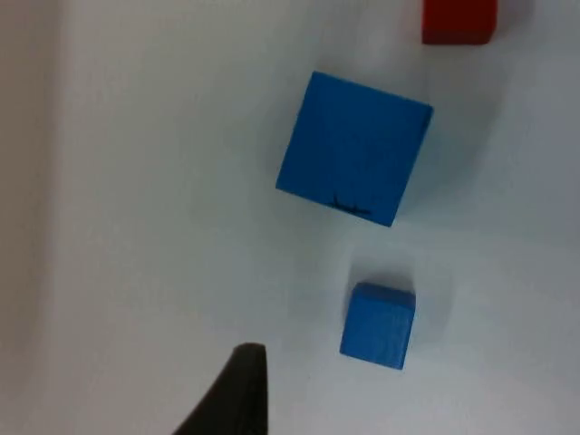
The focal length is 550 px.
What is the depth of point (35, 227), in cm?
32.4
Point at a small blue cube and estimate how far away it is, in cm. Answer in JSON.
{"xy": [380, 324], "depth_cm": 25.8}
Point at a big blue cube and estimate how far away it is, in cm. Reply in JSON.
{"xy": [353, 148], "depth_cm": 23.4}
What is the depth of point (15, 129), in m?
0.322
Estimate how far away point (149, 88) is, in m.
0.305
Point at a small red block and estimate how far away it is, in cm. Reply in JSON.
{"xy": [459, 22], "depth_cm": 24.4}
